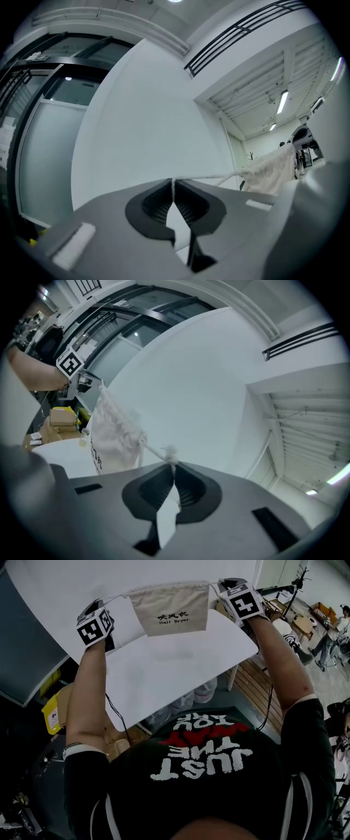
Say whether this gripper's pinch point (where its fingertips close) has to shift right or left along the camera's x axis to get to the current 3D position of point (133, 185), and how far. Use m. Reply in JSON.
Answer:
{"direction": "left", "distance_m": 0.234}

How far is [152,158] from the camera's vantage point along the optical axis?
1.793ft

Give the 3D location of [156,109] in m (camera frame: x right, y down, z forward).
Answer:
(-0.146, -0.264, 0.722)

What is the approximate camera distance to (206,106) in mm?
1490

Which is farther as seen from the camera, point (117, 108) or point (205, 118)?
point (205, 118)

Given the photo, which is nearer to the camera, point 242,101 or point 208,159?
point 208,159

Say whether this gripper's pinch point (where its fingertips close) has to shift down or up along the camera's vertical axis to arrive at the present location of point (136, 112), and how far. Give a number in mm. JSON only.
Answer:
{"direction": "up", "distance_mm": 245}

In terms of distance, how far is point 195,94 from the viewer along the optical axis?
123.8 cm

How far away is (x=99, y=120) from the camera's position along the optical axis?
0.404 metres

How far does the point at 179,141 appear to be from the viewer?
75.5cm

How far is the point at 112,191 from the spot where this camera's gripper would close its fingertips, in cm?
45.9

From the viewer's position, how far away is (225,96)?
4.869 feet

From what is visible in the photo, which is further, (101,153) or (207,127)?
(207,127)

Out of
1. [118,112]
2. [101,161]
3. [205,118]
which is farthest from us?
[205,118]

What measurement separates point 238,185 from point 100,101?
8.181ft

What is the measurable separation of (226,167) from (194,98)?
129.6 centimetres

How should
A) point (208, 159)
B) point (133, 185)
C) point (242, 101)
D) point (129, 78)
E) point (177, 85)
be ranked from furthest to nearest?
point (242, 101)
point (177, 85)
point (208, 159)
point (129, 78)
point (133, 185)

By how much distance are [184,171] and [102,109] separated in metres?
0.773

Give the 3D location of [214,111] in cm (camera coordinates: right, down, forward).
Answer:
(89.7, -58.0, 163.3)

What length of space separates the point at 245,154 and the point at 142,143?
17.222ft

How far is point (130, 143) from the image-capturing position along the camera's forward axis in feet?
1.619

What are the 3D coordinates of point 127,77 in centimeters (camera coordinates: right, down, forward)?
(-43.5, -58.3, 63.6)

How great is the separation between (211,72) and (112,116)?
1.420m

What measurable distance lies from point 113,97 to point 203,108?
1.419 m

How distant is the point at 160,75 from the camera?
3.184ft

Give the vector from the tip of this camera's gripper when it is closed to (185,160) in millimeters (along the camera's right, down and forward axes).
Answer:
(103, 148, 605)

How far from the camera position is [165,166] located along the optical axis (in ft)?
1.914
